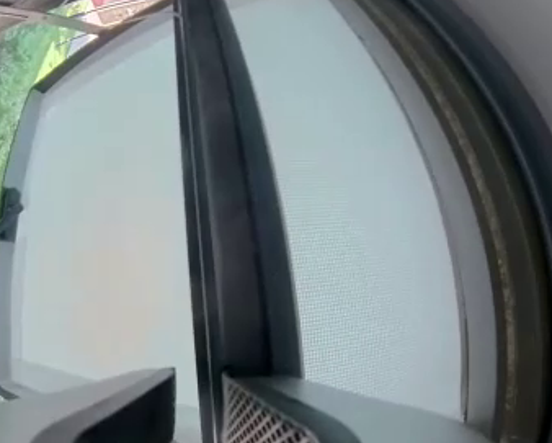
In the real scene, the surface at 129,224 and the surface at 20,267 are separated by 31.3 cm, point to point.
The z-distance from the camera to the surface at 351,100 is 33.3 cm.
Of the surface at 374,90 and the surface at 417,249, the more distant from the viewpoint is the surface at 374,90.
